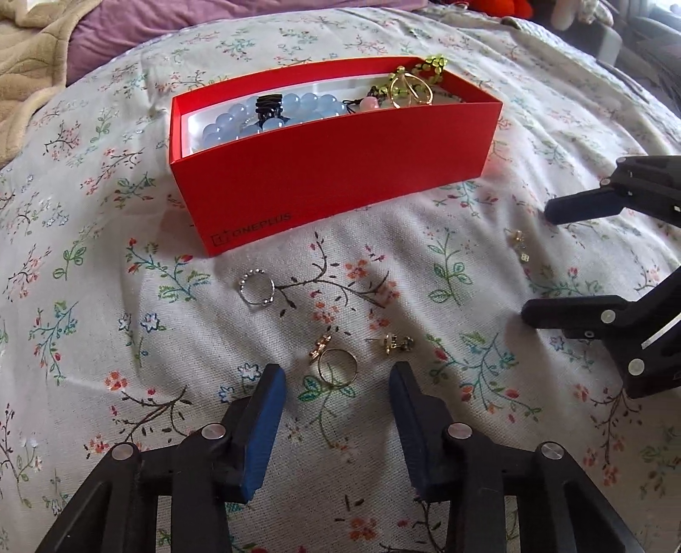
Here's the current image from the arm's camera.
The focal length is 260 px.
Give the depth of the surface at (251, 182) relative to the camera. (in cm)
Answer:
12.7 centimetres.
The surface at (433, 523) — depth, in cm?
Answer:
8.4 centimetres.
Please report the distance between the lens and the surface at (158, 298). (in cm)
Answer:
12.8 centimetres.
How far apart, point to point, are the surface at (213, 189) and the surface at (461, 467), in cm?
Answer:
13.3 centimetres.
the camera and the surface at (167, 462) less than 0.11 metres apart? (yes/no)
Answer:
Yes.
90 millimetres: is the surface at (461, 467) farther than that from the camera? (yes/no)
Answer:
No.
